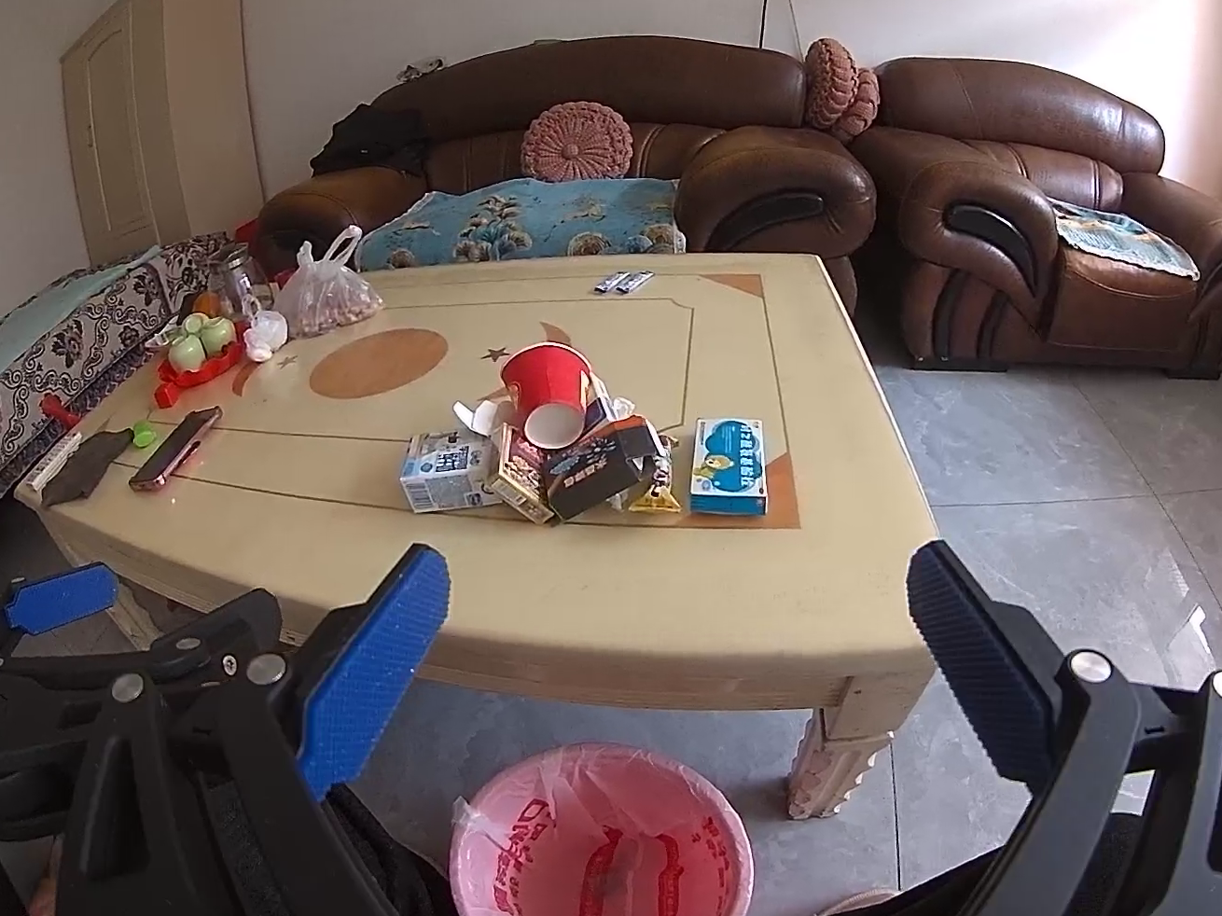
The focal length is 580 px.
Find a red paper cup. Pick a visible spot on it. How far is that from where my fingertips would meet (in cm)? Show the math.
Where the fingertips would meet: pixel (680, 544), depth ≈ 12.9 cm
Red paper cup: pixel (545, 377), depth ≈ 48.8 cm
Forward = object depth - fingertip depth = 48.8 - 12.9 = 35.9 cm
Right of the fingertips ≈ -11.4 cm
Down from the fingertips ≈ -4.4 cm
Straight-line distance = √(forward² + right² + down²) = √(35.9² + (-11.4)² + (-4.4)²) = 37.9 cm
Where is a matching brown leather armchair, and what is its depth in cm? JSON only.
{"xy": [1001, 167], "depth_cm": 126.8}
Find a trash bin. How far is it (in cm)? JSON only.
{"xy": [591, 857], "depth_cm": 52.5}
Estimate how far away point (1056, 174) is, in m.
1.609
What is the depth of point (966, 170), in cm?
123.7
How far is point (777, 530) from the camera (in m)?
0.438
